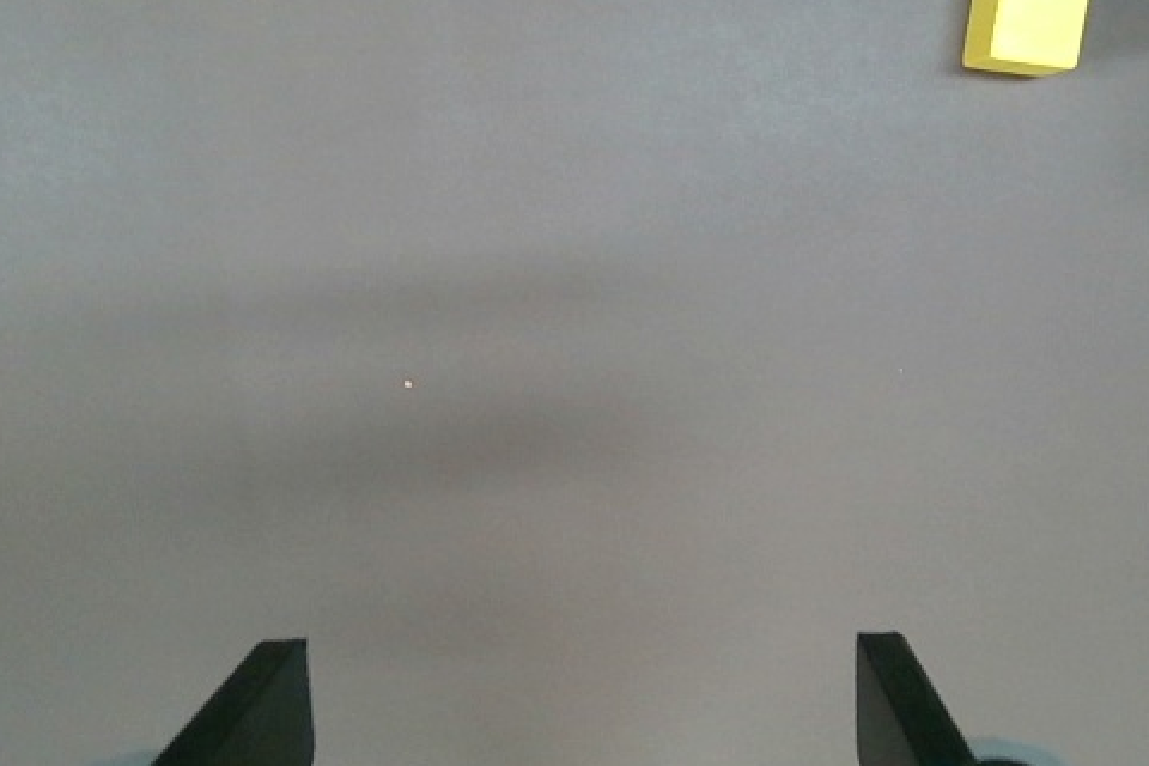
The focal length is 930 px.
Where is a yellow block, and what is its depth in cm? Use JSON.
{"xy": [1028, 22], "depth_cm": 50.7}
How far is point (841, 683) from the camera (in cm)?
62.8
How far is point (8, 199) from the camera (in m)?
0.577
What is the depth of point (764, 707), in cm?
63.1
